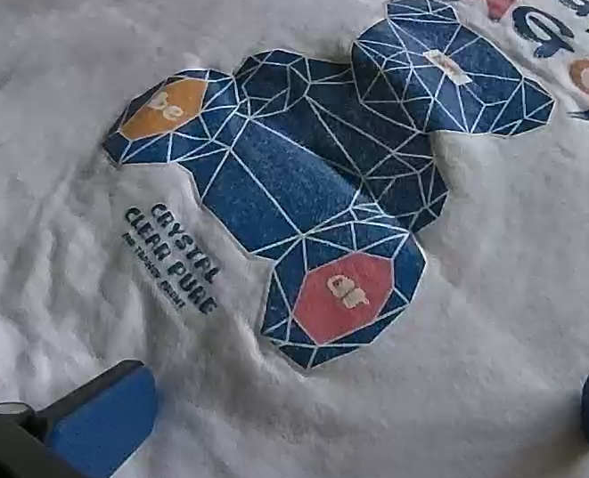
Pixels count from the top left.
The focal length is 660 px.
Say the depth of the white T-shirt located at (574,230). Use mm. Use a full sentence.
The white T-shirt located at (574,230) is at a depth of 166 mm.
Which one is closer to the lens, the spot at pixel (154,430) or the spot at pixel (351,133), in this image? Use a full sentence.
Of the spot at pixel (154,430) and the spot at pixel (351,133), the lower depth value goes to the spot at pixel (154,430).
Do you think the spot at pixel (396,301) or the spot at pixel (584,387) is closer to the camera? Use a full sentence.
The nearer to the camera, of the spot at pixel (396,301) and the spot at pixel (584,387), is the spot at pixel (584,387).
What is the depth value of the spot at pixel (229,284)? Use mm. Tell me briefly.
The depth of the spot at pixel (229,284) is 163 mm.
